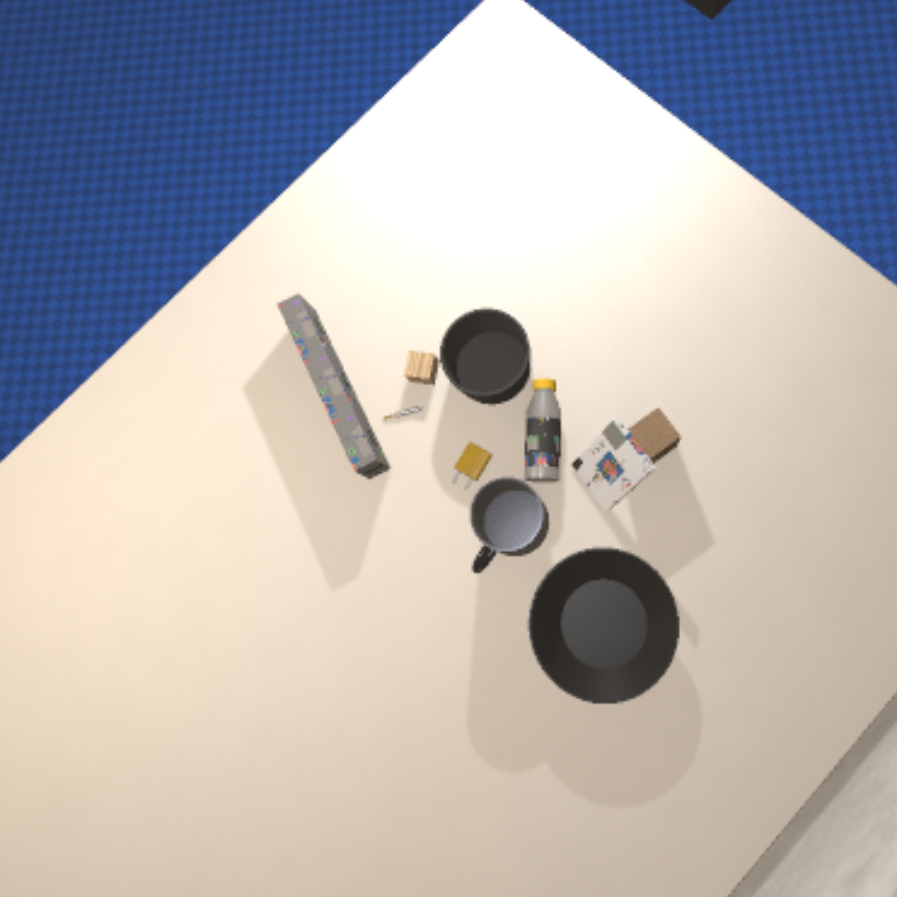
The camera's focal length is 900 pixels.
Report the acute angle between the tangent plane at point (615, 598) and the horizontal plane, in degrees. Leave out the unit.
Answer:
1
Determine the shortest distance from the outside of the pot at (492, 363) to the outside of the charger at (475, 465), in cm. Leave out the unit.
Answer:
6
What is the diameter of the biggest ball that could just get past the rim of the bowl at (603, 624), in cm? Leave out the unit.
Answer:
18
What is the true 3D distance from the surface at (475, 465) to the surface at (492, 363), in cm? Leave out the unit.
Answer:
14
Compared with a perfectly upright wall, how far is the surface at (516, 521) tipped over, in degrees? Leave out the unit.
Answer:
90
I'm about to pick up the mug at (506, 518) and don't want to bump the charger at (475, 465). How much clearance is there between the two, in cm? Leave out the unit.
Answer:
3
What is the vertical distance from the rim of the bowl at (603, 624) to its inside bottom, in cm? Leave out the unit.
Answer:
4
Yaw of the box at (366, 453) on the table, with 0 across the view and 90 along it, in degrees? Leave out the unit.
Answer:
64
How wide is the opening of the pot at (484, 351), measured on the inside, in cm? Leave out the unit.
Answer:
11
